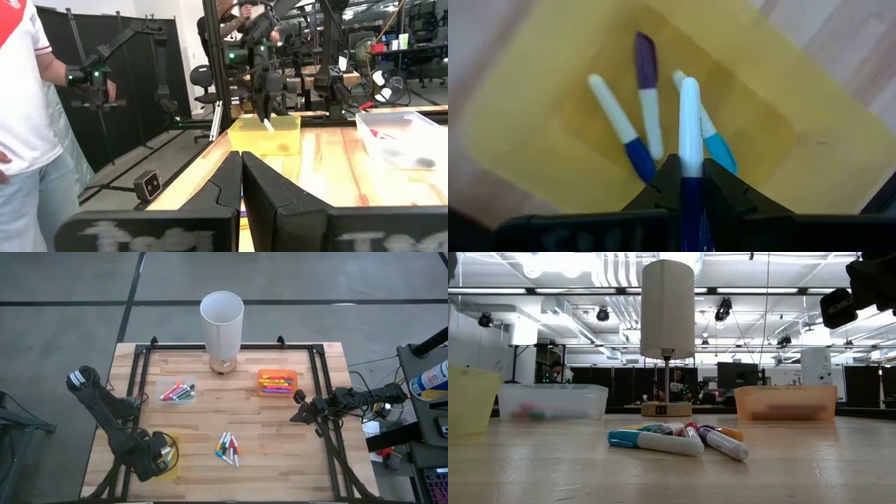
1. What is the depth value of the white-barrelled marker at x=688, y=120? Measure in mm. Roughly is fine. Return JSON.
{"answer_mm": 107}
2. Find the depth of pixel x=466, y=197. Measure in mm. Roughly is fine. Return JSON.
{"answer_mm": 166}
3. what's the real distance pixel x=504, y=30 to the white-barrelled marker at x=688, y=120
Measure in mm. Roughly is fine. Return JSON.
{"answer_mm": 145}
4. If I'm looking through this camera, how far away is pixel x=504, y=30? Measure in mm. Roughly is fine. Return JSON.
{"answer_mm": 152}
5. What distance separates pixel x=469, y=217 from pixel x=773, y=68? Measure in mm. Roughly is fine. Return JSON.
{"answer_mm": 254}
